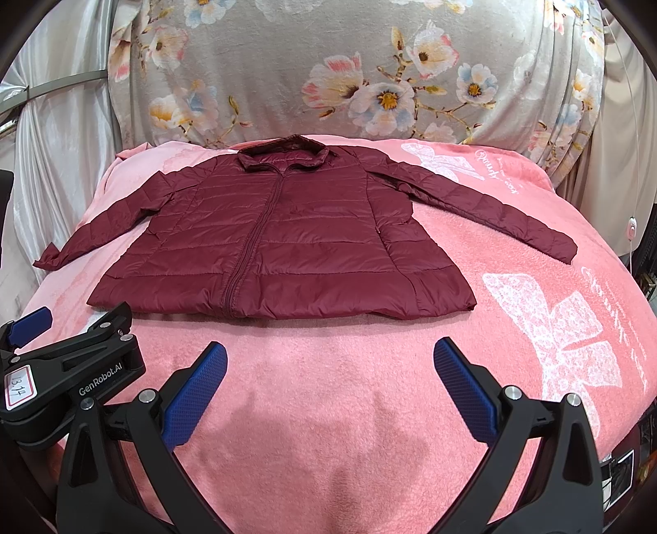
<question>Point to the pink blanket. It may not be in the frame, in which case answer not visible.</question>
<answer><329, 370></answer>
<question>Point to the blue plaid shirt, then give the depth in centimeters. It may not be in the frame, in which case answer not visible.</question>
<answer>not visible</answer>
